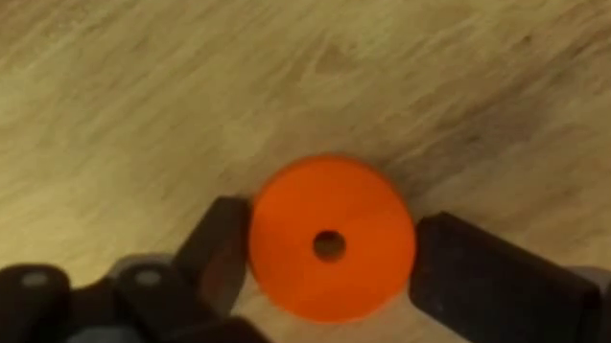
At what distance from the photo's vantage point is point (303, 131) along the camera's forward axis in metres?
0.163

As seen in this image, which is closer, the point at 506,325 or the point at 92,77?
the point at 506,325

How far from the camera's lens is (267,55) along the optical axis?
0.160m

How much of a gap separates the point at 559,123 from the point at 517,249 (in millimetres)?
41

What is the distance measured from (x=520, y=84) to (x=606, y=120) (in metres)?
0.020

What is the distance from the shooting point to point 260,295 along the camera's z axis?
0.552 feet

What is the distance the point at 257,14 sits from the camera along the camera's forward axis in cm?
15.9

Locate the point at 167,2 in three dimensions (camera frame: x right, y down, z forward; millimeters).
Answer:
(-31, -39, 157)

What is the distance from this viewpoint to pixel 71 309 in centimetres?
10.9

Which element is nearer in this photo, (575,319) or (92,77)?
(575,319)

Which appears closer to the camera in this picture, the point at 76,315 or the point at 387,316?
the point at 76,315

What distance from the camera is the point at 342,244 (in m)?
0.159

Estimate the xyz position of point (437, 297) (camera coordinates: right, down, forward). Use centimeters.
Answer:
(2.8, 2.7, 15.8)

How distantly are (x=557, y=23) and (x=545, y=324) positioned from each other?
0.081m

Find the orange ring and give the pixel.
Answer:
[330, 192]

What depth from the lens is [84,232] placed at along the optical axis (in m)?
0.163

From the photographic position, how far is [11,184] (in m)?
0.160

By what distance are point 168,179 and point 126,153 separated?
0.038 feet
